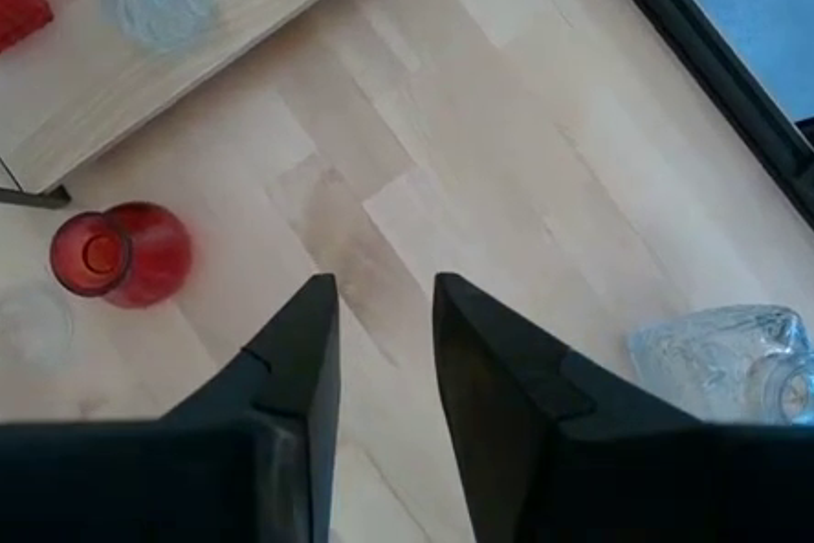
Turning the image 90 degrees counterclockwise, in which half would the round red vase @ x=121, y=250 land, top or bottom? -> bottom
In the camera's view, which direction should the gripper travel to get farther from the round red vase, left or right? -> right
